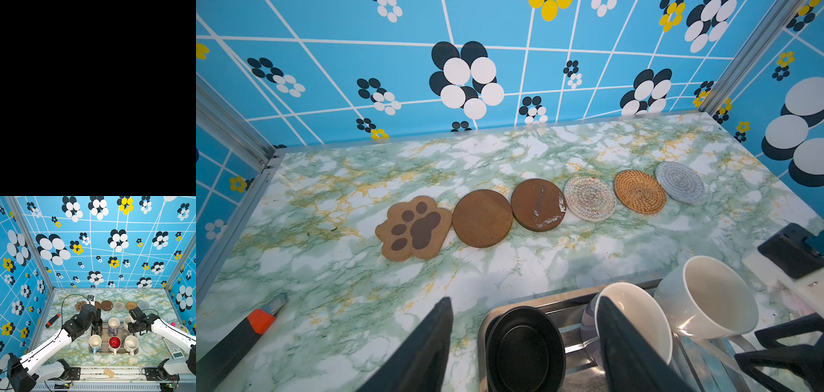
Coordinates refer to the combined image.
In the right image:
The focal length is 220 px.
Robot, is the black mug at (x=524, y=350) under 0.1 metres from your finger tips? No
